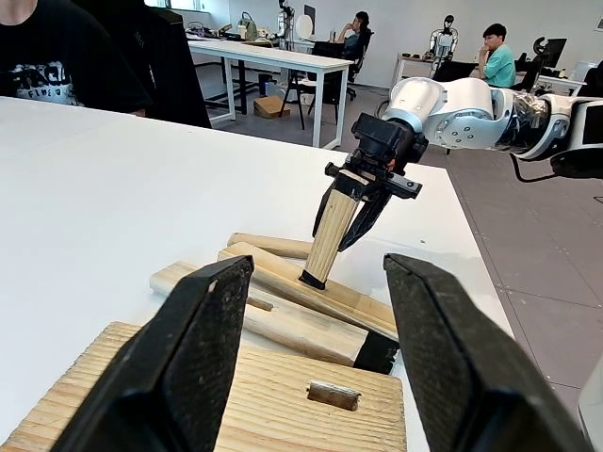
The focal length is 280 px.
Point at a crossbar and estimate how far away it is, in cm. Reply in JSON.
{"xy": [330, 236], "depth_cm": 26.4}
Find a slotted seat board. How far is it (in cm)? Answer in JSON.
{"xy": [284, 418], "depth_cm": 19.2}
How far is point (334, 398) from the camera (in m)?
0.210
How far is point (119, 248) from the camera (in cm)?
33.8
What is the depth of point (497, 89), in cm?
30.2
